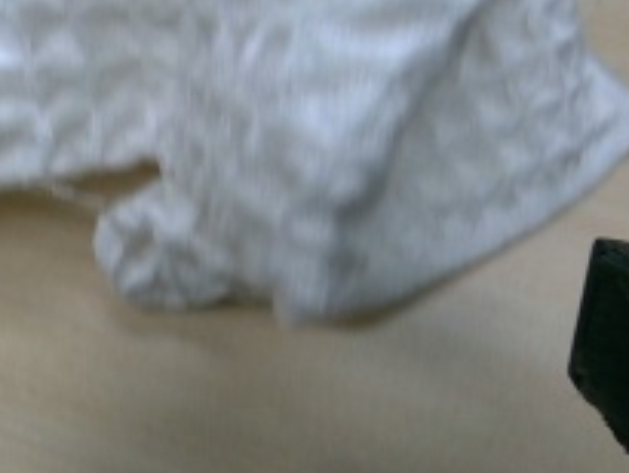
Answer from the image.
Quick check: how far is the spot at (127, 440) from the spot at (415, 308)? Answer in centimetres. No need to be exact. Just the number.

7

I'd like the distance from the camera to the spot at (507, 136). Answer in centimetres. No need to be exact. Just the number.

17

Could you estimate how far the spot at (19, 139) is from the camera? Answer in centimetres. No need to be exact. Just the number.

14

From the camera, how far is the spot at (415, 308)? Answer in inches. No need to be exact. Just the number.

6

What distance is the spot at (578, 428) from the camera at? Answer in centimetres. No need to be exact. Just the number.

14

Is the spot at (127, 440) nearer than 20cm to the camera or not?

Yes

